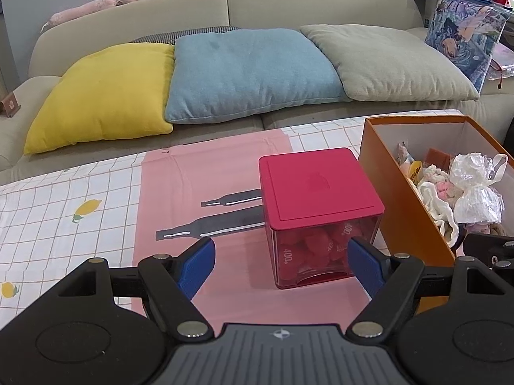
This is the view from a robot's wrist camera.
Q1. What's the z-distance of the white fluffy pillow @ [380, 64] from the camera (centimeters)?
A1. 67.8 centimeters

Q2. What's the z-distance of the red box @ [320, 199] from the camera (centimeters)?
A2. 30.2 centimeters

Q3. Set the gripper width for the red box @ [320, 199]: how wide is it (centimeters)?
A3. 12.0 centimeters

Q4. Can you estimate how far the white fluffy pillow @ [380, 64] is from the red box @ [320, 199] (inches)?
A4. 20.5 inches

